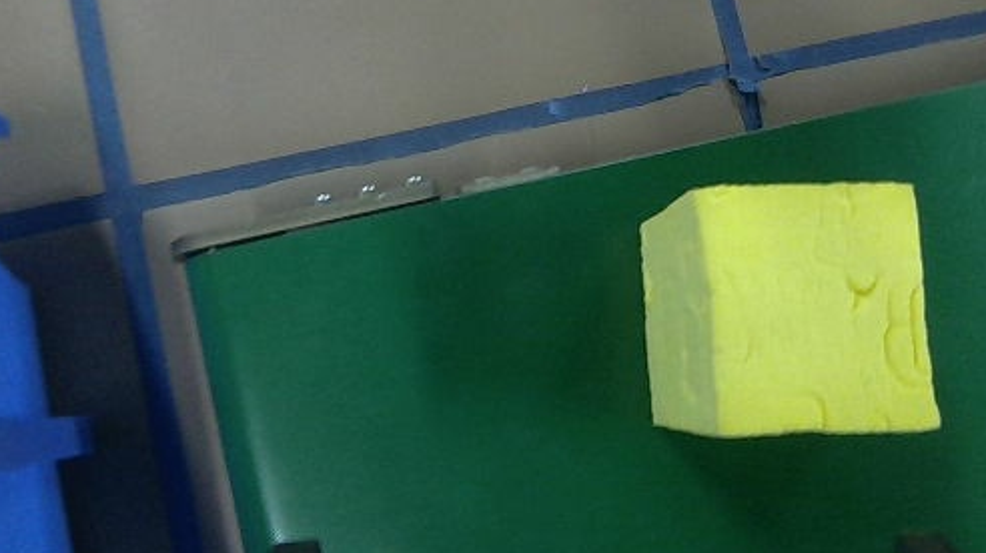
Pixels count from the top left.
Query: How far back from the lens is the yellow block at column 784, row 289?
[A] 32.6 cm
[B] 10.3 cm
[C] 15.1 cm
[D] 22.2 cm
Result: D
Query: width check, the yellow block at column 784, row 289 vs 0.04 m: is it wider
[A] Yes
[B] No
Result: A
